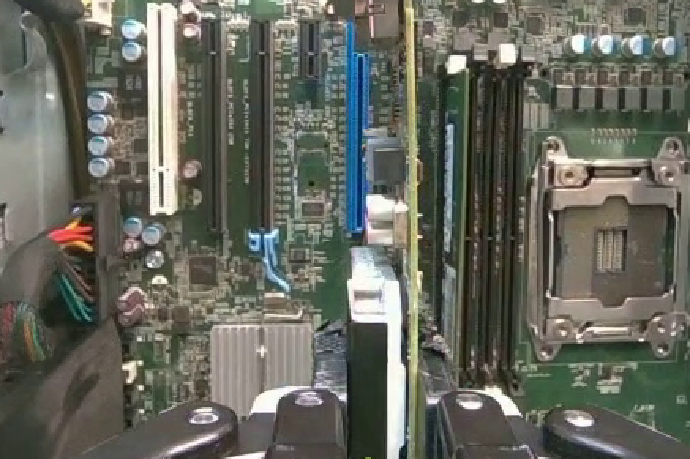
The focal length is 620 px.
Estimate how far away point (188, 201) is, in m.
0.27
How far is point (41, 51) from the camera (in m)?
0.22
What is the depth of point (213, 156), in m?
0.27
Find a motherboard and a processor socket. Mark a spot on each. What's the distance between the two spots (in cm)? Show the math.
Motherboard: pixel (603, 272), depth ≈ 28.1 cm
Processor socket: pixel (607, 218), depth ≈ 27.9 cm
Offset across the image ≈ 2.5 cm
Depth offset = 28.1 − 27.9 = 0.2 cm
Straight-line distance = √(offset across the image² + depth offset²) = √(2.5² + 0.2²) = 2.5 cm
